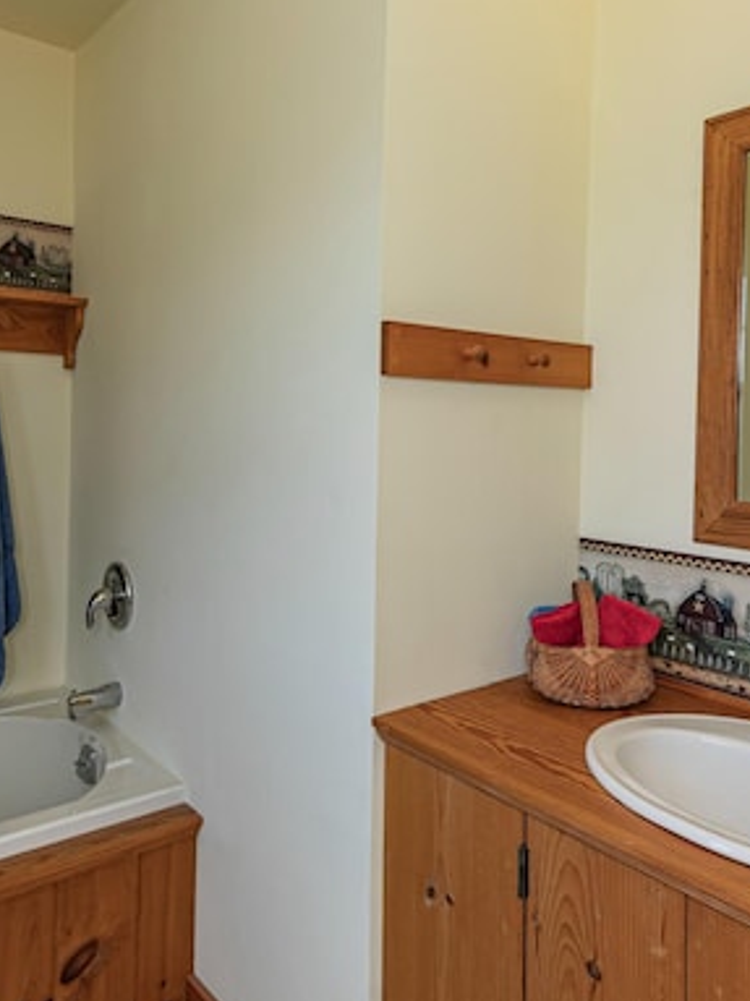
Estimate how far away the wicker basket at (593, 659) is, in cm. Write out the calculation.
Endpoints: (526, 662), (652, 662)
Real size ≈ 21.7 cm
Size in the image = 652 - 526 = 126 px
Focal length ≈ 780 px
Distance from the camera = focal length × real size / size in the image = 780 × 21.7 / 126 = 134.3 cm
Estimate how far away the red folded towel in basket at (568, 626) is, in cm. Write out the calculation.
Endpoints: (528, 619), (661, 622)
Real size ≈ 23.7 cm
Size in the image = √((661 - 528)² + (622 - 619)²) = 133 px
Distance from the camera = focal length × real size / size in the image = 780 × 23.7 / 133 = 139.0 cm
